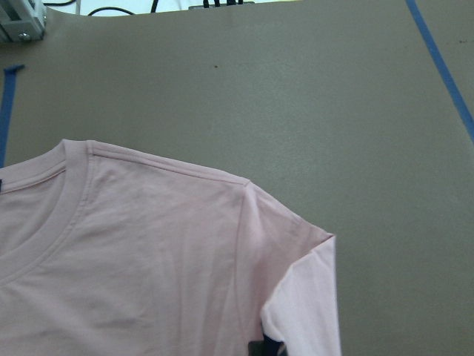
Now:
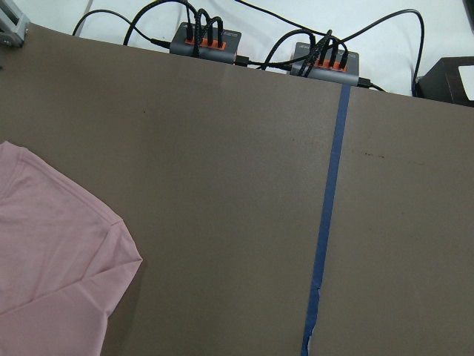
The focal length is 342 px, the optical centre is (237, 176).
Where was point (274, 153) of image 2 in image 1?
[376, 66]
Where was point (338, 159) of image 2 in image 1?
[439, 53]
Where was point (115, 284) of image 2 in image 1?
[279, 254]
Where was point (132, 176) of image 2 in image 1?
[238, 132]
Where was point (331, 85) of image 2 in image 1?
out of view
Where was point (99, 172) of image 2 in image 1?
[196, 139]
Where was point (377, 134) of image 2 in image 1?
[459, 23]
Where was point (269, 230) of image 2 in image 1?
[416, 137]
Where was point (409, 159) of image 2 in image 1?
out of view
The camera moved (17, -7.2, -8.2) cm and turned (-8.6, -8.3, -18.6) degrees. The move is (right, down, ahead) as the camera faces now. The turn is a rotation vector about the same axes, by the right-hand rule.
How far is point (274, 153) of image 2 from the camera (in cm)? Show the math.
In image 1: (376, 66)
Lens distortion: small
Without the rotation = (376, 66) rotated by (8.6, 8.3, 18.6) degrees = (489, 62)
Disparity in x = 489 - 274 = 215 px
Pixels from centre = 489 - 237 = 252 px
Depth = (focal length * move right - pixels from centre * move ahead) / disparity = (342 * 17 - 252 * (-8.2)) / 215 = (5814 - (-2066.4)) / 215 = 7880.4 / 215 = 36.7 cm
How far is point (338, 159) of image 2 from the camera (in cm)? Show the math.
In image 1: (439, 53)
Lens distortion: small
Without the rotation = (439, 53) rotated by (8.6, 8.3, 18.6) degrees = (571, 68)
Disparity in x = 571 - 338 = 233 px
Pixels from centre = 571 - 237 = 334 px
Depth = (focal length * move right - pixels from centre * move ahead) / disparity = (342 * 17 - 334 * (-8.2)) / 233 = (5814 - (-2738.8)) / 233 = 8552.8 / 233 = 36.7 cm
